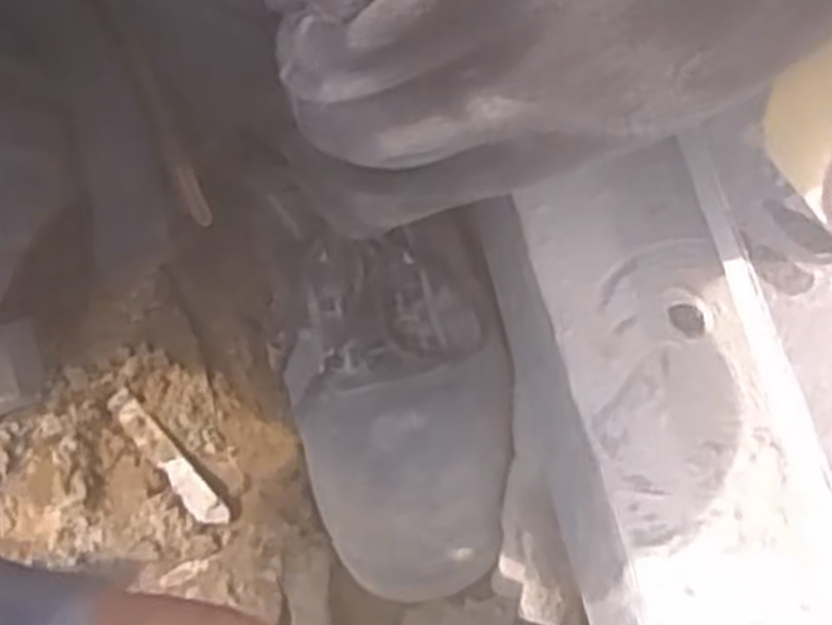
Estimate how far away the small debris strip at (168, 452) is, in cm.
53.5
